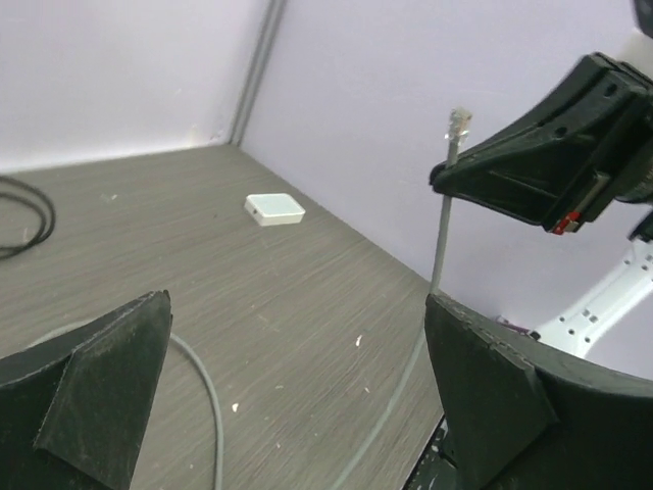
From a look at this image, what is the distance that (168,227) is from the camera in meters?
0.696

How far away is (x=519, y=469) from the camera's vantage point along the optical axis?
87 mm

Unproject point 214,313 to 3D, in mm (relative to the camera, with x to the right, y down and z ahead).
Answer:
(-150, 92, 584)

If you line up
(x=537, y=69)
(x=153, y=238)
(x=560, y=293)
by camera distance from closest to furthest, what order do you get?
(x=153, y=238), (x=537, y=69), (x=560, y=293)

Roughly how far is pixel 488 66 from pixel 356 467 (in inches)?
26.06

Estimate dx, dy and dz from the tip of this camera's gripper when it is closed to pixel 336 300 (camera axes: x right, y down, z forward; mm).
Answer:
(25, 71, 567)

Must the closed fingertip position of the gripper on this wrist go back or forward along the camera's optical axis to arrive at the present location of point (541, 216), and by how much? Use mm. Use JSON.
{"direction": "forward", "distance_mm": 151}

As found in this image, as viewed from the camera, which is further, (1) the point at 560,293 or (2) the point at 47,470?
(1) the point at 560,293

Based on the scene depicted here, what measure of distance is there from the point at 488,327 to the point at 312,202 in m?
0.867

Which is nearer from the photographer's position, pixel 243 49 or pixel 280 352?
pixel 280 352

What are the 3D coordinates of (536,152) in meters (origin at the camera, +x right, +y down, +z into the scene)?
(0.128, -0.056, 0.275)

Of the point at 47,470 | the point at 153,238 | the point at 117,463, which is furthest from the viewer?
the point at 153,238

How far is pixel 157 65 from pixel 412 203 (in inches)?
21.67

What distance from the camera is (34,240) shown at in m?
0.556

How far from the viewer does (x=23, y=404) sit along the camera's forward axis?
0.224 ft

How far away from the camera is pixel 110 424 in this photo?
0.100m

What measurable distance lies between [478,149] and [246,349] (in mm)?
386

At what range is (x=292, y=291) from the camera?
2.264 ft

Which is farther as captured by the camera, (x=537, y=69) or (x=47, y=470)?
(x=537, y=69)

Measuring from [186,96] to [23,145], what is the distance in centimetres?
32.5

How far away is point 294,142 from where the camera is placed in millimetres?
1002

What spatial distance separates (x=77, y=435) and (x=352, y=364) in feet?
1.804

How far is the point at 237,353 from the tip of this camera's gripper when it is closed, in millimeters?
426

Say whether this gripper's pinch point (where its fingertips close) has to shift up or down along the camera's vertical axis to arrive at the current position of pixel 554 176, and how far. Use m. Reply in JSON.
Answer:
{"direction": "up", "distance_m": 0.063}

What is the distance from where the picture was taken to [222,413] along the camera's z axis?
471mm

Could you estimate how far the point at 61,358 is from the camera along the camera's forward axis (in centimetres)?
8.3

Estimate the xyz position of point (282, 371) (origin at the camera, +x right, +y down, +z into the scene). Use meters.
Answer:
(-0.056, 0.159, 0.553)
